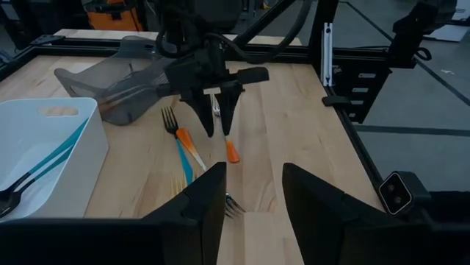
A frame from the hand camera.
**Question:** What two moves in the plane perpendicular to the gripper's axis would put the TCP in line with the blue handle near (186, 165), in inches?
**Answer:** 3.4 in to the left; 4.5 in down

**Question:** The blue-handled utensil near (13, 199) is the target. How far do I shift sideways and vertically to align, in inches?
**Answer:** 11.3 in to the left; 4.7 in down

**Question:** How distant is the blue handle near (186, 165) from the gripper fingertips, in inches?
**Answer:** 10.8 in

